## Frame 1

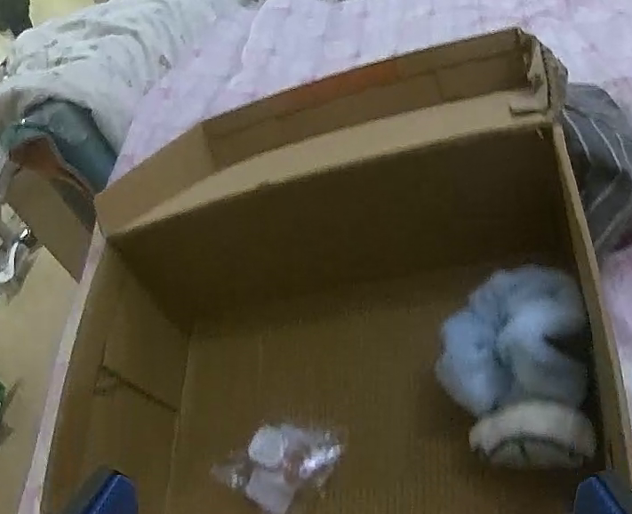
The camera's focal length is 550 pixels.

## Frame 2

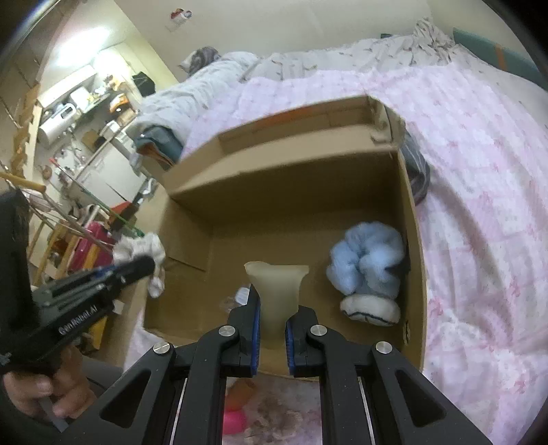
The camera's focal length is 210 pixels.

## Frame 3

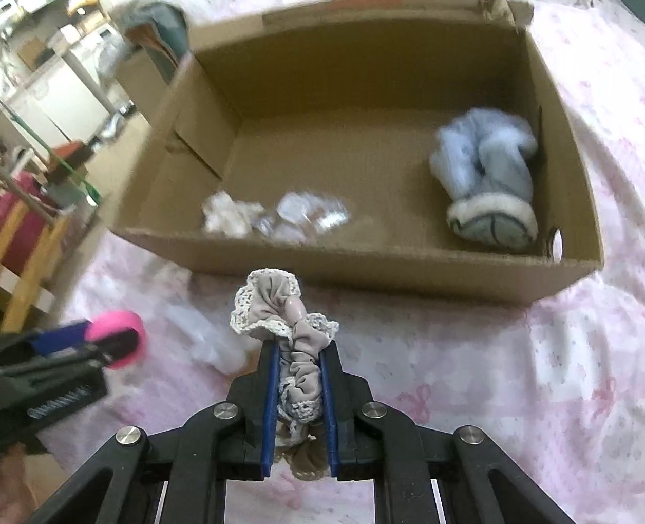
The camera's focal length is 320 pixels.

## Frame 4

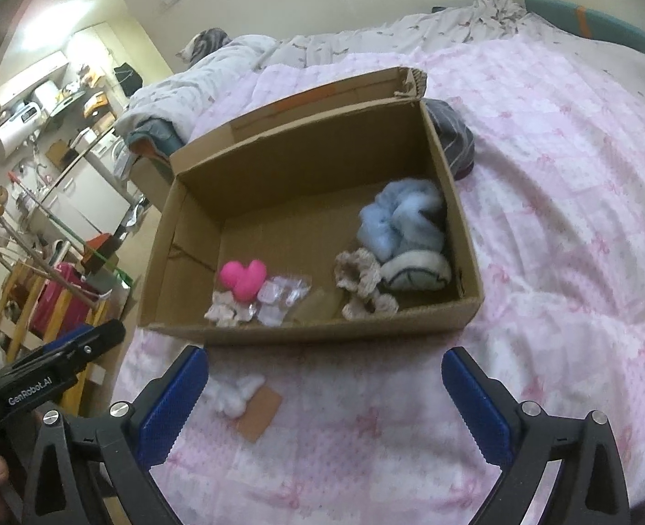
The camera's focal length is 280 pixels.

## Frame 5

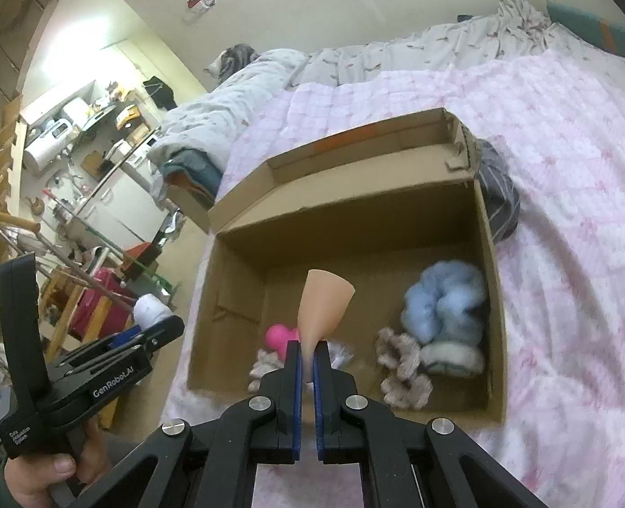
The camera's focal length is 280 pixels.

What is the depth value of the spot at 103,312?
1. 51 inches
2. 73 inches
1. 51 inches
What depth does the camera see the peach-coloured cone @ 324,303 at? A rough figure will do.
5 inches
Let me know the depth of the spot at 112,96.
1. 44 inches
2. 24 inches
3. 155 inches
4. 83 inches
4. 83 inches
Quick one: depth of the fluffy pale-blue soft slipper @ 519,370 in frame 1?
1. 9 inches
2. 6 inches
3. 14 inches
1. 9 inches
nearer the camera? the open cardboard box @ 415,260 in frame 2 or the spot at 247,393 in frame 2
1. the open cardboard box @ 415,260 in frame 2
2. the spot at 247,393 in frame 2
1. the open cardboard box @ 415,260 in frame 2
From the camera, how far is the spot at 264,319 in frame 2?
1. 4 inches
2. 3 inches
1. 4 inches
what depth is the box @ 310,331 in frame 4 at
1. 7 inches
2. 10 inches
1. 7 inches
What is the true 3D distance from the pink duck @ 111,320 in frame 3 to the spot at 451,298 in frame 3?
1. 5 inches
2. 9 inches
2. 9 inches
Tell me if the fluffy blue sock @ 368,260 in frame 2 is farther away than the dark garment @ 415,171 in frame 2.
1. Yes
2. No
2. No
